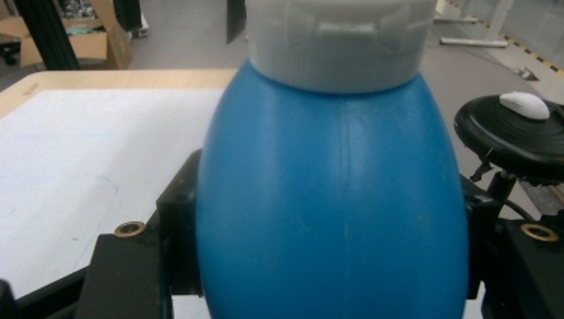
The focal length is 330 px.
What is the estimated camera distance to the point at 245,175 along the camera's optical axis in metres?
0.064

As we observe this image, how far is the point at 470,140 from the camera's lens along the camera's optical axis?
0.723 metres

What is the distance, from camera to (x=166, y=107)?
419mm

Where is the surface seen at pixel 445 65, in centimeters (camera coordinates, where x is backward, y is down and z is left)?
(-214.1, -61.9, -107.8)

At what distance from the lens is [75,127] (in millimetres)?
382

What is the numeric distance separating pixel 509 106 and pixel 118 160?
0.834 metres

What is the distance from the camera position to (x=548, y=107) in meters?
0.762

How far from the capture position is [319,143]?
0.199 ft

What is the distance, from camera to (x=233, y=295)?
63mm

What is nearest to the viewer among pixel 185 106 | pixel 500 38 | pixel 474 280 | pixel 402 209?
pixel 402 209

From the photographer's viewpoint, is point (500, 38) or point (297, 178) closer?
point (297, 178)

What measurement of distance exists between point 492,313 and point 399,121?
1.90 inches

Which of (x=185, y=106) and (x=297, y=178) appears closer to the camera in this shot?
(x=297, y=178)

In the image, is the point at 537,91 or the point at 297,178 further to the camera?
the point at 537,91

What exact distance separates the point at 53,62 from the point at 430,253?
165.1 cm

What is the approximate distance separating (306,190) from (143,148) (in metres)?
0.325

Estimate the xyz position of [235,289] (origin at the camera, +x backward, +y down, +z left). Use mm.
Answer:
(-63, 25, 9)

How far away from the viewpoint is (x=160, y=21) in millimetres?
3108

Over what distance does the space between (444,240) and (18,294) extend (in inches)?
10.49

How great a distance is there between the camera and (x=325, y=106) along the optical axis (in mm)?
64

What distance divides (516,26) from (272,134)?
3093 millimetres

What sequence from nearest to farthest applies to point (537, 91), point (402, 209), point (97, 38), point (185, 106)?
point (402, 209)
point (185, 106)
point (537, 91)
point (97, 38)

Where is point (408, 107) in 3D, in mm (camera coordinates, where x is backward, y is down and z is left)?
(-66, -11, -26)
